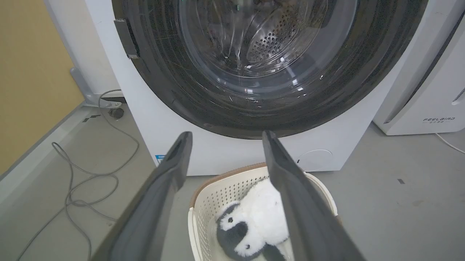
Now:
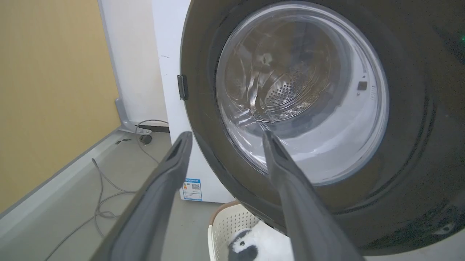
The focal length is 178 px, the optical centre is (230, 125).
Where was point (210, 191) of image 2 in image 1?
[191, 165]
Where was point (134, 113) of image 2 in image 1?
[97, 84]
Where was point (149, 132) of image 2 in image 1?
[119, 105]
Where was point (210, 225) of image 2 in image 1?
[191, 208]
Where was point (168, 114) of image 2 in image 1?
[117, 78]
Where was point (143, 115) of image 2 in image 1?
[108, 85]
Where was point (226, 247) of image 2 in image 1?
[214, 222]
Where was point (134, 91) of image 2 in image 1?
[90, 57]
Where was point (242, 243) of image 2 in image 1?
[231, 219]
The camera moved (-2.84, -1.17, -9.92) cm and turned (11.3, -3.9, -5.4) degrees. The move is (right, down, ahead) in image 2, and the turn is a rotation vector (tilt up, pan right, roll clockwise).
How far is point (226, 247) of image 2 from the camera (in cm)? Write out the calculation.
Same point in image 1: (214, 222)
Lens distortion: small
Without the rotation = (214, 222) rotated by (-11.3, 3.9, 5.4) degrees = (213, 271)
Shift in y = 271 − 247 = 24 px
Pixels from centre = 271 − 125 = 146 px
Depth = (focal length × move down − pixels from centre × move ahead) ÷ shift = (178 × (-1.17) − 146 × (-9.92)) ÷ 24 = (-208.26 − (-1448.32)) ÷ 24 = 1240.06 ÷ 24 = 51.7 cm
